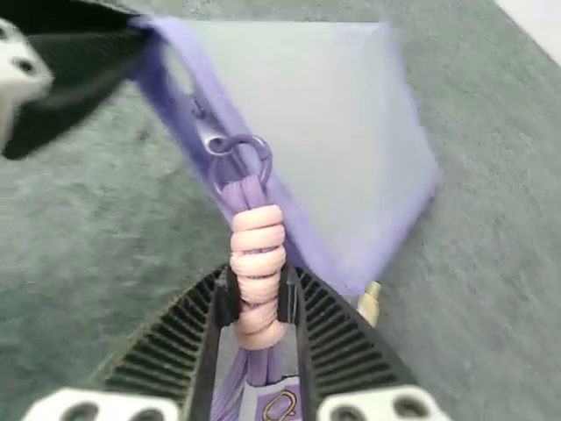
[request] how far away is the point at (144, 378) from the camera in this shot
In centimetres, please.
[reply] Looks like 8 cm.
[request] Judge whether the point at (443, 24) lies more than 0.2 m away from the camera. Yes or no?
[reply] yes
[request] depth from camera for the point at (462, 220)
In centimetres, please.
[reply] 30 cm from the camera.
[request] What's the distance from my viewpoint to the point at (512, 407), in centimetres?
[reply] It's roughly 26 cm from the lens.
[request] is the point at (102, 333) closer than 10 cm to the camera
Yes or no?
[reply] no
